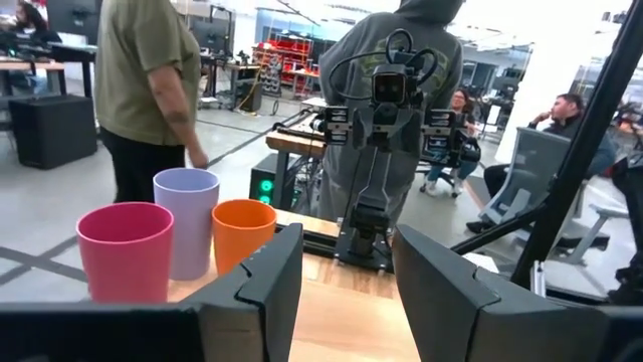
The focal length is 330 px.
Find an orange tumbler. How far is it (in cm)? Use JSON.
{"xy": [244, 217], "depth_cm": 42.9}
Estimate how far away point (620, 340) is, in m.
0.037
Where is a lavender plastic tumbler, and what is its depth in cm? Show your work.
Location: (197, 181)
Edges: (186, 168), (186, 280)
Size in pixels = 280 - 168 = 112 px
Real size ~ 14.4 cm
Depth = focal length * real size / size in pixels = 330 * 14.4 / 112 = 42.4 cm
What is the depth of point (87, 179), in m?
2.847
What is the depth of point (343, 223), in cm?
87.5
